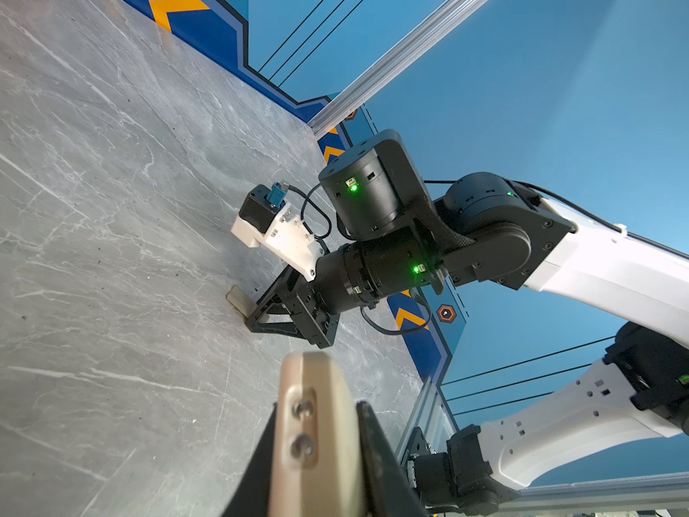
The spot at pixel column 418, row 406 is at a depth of 64 centimeters.
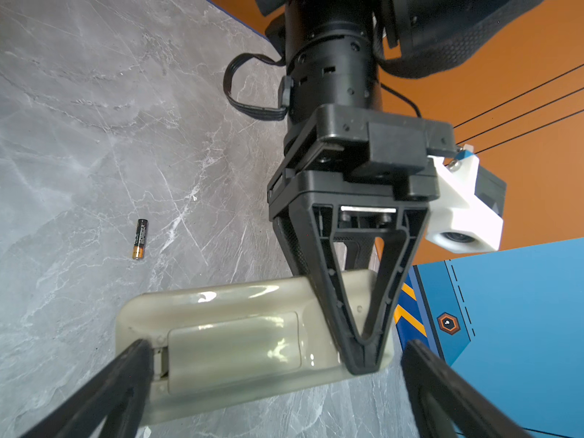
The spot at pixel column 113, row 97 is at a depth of 30 centimeters.
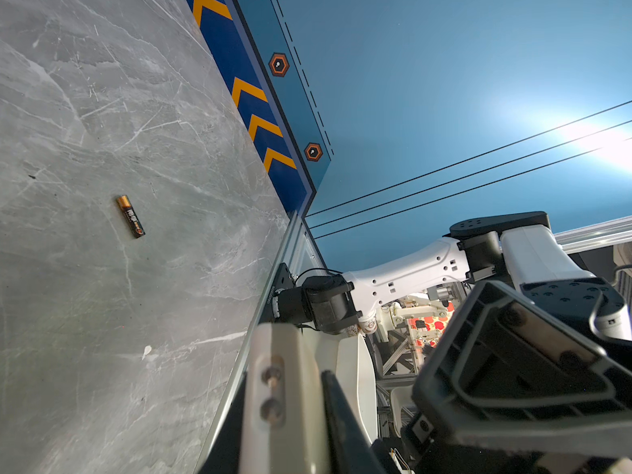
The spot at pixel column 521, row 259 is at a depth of 34 centimeters.
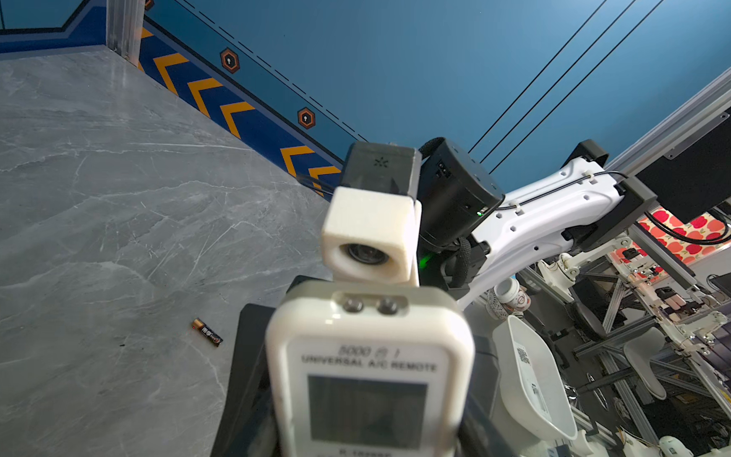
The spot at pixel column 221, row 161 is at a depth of 57 centimeters.
